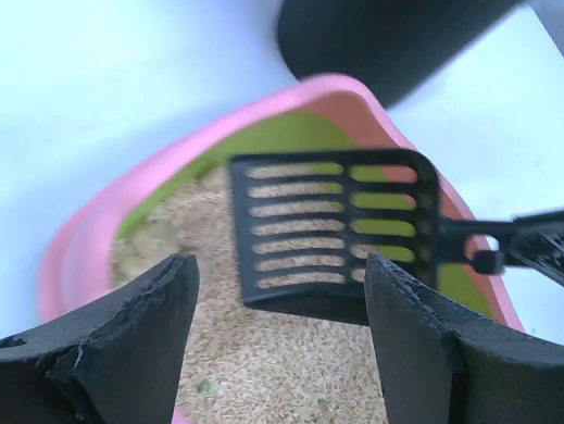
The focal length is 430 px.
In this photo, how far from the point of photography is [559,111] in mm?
607

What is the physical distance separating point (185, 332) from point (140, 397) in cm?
4.2

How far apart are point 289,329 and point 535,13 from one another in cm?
65.6

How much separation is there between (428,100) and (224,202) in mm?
312

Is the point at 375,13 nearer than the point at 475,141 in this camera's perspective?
Yes

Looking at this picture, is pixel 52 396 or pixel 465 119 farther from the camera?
pixel 465 119

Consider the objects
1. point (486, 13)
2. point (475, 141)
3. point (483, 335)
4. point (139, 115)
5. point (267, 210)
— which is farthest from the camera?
point (475, 141)

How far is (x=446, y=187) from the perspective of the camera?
0.300 metres

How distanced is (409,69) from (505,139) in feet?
0.742

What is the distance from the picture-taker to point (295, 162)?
0.239 meters

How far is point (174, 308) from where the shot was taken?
120 millimetres

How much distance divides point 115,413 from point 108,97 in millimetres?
367

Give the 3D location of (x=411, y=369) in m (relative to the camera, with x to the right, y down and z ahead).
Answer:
(0.028, 0.034, 0.093)

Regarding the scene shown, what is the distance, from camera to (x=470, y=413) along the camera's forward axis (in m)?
0.065

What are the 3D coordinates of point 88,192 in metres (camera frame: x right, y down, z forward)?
(-0.164, -0.016, 0.358)

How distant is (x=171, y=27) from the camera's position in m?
0.440

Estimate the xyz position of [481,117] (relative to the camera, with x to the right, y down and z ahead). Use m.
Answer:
(0.258, -0.121, 0.548)

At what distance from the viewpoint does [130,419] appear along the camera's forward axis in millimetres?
87

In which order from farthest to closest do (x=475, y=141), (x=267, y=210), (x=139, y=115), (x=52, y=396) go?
1. (x=475, y=141)
2. (x=139, y=115)
3. (x=267, y=210)
4. (x=52, y=396)

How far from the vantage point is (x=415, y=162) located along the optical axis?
0.214m

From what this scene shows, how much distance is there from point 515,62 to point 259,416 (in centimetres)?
58.9

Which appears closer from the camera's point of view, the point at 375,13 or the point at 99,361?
the point at 99,361

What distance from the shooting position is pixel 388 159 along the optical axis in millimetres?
221
